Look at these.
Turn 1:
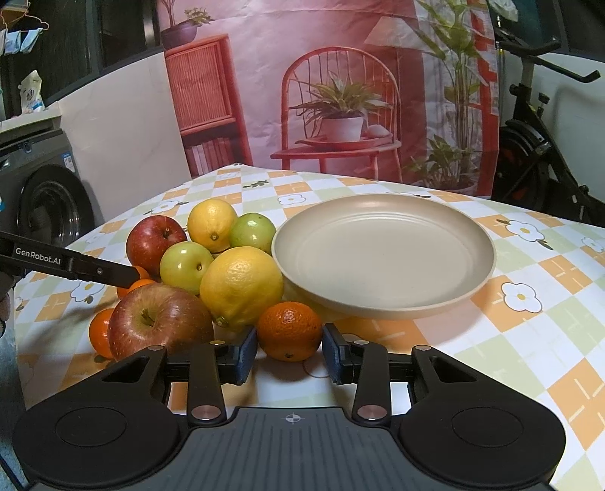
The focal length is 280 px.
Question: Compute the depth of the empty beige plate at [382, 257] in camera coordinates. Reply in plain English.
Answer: About 0.245 metres from the camera.

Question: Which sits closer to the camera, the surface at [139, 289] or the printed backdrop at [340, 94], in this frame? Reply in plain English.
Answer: The surface at [139, 289].

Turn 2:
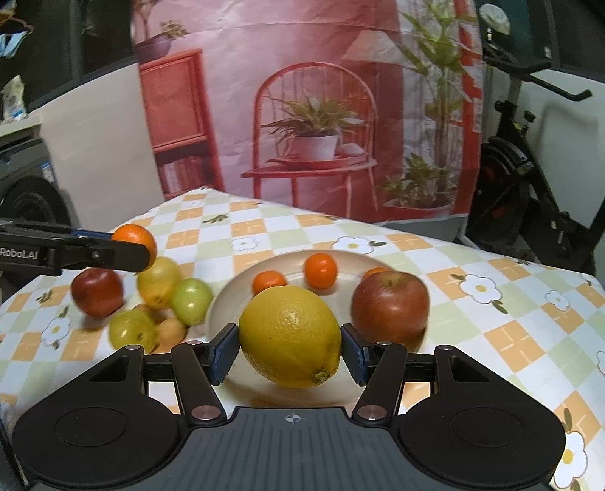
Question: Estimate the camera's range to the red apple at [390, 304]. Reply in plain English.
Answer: The camera is 0.196 metres from the red apple at [390, 304].

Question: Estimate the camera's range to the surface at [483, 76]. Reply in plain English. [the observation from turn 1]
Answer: That's 0.730 metres.

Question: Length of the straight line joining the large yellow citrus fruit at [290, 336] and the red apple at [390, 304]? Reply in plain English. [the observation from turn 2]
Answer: Close to 0.106 metres.

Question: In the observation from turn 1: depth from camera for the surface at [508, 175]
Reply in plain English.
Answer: About 0.938 metres from the camera.

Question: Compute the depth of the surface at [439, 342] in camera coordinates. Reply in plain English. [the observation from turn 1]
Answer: Its depth is about 0.160 metres.

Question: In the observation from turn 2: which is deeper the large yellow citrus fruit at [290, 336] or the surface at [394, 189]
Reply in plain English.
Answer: The farther one is the surface at [394, 189].

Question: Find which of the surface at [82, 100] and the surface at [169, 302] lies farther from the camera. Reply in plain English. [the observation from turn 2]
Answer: The surface at [82, 100], by depth.

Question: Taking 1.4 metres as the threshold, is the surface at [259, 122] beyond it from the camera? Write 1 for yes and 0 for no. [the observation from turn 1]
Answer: 0

